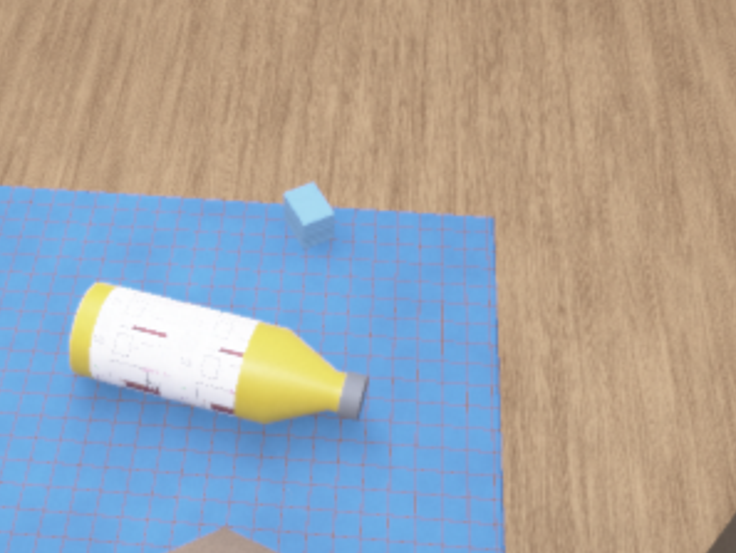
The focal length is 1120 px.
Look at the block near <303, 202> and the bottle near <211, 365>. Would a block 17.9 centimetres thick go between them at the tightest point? nope
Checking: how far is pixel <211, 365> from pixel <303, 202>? 17.2 centimetres
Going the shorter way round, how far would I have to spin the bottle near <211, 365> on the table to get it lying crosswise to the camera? 14 degrees
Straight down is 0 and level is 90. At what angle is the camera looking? 37 degrees
